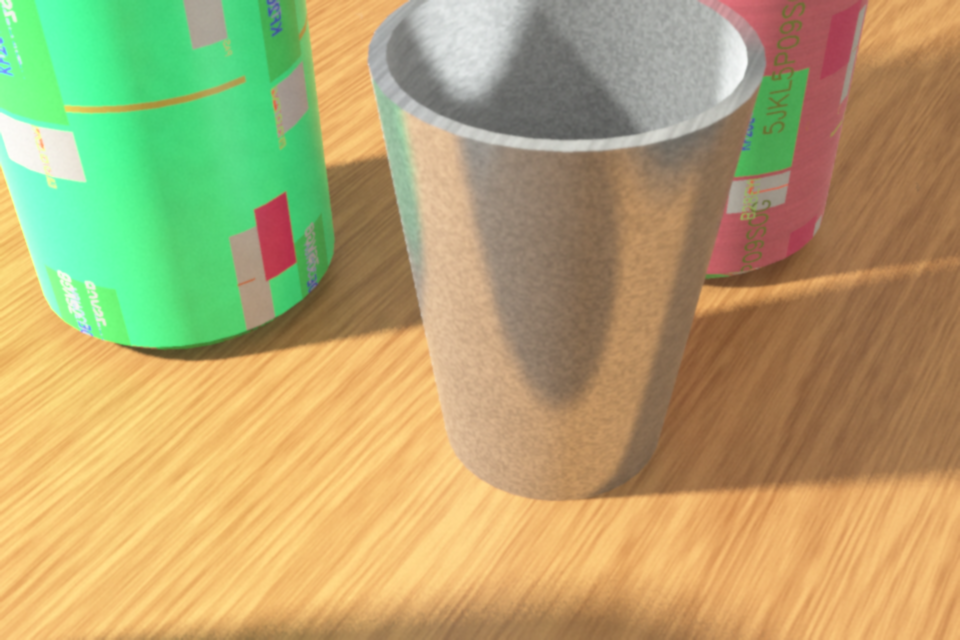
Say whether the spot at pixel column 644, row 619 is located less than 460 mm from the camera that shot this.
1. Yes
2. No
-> 1
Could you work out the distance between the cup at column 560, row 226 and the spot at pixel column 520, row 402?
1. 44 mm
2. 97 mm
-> 1
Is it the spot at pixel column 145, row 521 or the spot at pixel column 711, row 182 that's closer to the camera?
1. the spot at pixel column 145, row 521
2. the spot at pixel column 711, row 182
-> 2
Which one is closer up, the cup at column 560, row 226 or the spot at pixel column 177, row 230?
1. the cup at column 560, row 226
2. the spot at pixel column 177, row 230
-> 1
